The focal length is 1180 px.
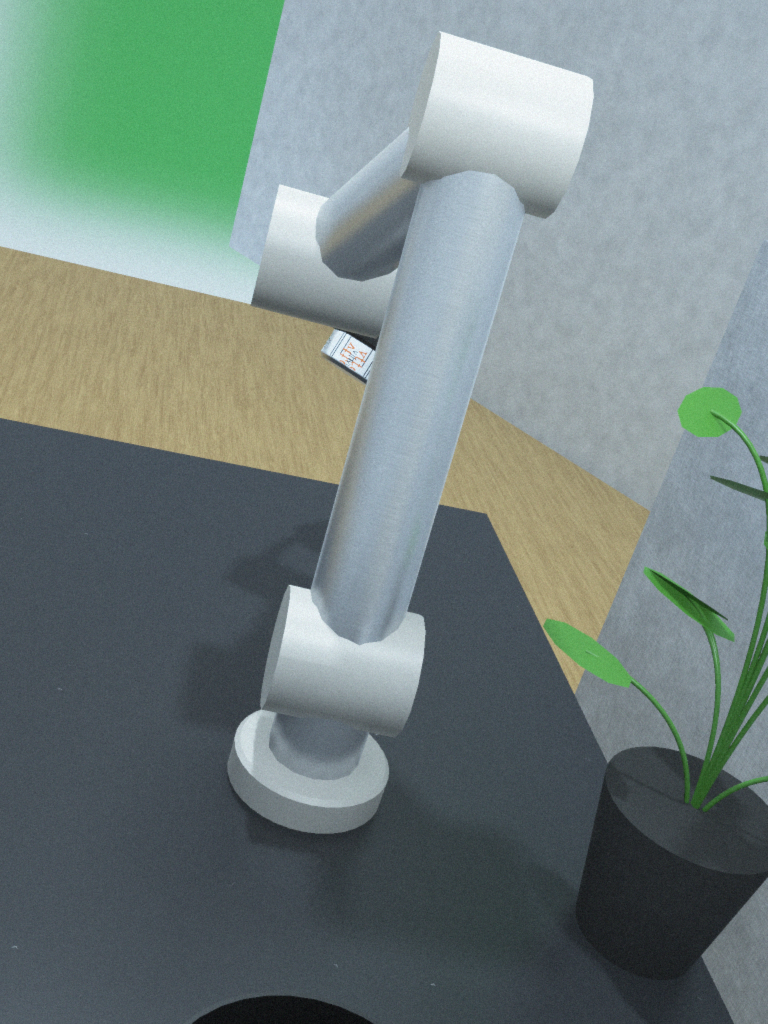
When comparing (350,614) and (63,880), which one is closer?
(63,880)

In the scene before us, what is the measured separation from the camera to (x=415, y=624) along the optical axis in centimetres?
93.2

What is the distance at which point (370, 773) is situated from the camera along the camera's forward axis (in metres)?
0.977

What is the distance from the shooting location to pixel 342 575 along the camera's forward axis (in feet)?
2.933

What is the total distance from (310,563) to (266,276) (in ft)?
1.585

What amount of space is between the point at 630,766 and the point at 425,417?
1.048 ft

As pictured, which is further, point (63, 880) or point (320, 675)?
point (320, 675)

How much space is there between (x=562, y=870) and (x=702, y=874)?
178 mm

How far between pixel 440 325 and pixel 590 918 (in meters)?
0.470

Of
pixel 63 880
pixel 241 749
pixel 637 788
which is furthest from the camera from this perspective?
pixel 241 749

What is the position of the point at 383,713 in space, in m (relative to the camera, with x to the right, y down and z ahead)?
(0.000, 0.156, 0.912)

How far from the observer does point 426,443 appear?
2.832ft

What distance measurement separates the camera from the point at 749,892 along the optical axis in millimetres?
860

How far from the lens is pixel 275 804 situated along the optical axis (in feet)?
3.055

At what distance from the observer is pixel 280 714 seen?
954 mm

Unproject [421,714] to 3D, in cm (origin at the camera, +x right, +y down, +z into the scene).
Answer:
(3.6, 19.6, 114.1)

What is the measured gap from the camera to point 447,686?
1200 mm

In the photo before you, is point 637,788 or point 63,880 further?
point 637,788

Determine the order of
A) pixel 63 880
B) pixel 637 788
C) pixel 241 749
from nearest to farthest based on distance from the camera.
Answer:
pixel 63 880
pixel 637 788
pixel 241 749

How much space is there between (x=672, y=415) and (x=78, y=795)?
10.901 ft

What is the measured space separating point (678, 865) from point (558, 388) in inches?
140.28

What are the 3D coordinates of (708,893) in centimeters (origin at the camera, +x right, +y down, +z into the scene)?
(23.3, 27.3, 84.5)

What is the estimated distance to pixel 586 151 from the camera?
413.0 cm
